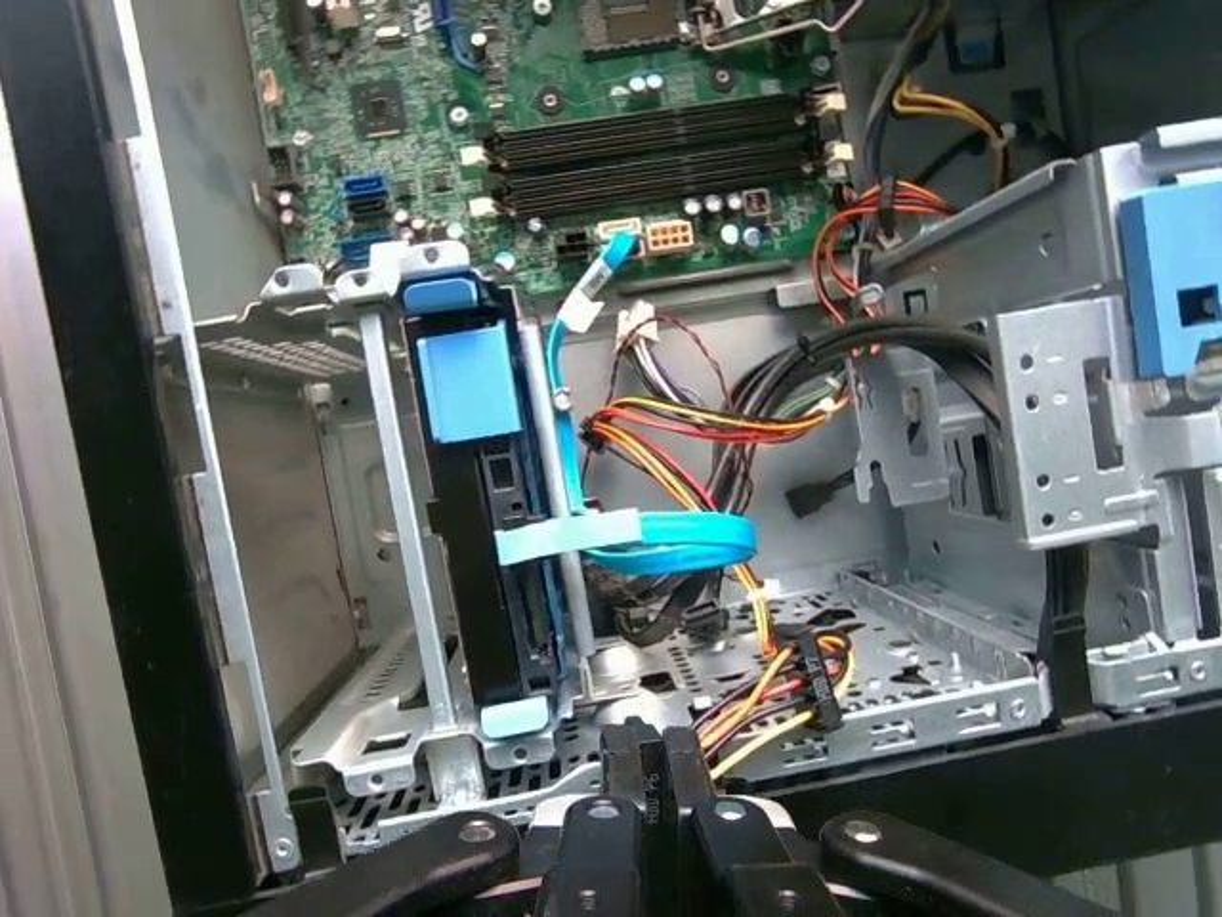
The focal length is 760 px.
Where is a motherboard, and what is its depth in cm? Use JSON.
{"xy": [520, 128], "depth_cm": 31.7}
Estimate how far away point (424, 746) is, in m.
0.191
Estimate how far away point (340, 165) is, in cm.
31.5
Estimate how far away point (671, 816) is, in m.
0.122
